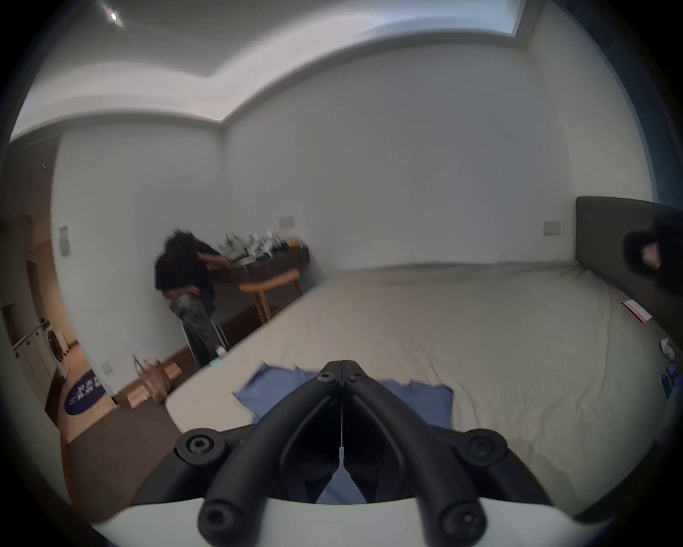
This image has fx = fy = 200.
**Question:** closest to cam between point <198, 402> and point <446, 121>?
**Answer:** point <198, 402>

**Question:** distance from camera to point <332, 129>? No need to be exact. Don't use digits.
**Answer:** one hundred twenty-eight centimetres

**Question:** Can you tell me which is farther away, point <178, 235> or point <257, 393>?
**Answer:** point <178, 235>

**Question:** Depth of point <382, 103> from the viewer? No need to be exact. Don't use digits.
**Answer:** one hundred nine centimetres

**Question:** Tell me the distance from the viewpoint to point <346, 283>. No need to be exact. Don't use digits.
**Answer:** one hundred twenty centimetres

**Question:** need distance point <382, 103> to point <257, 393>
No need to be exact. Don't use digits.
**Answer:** one hundred seventy-five centimetres

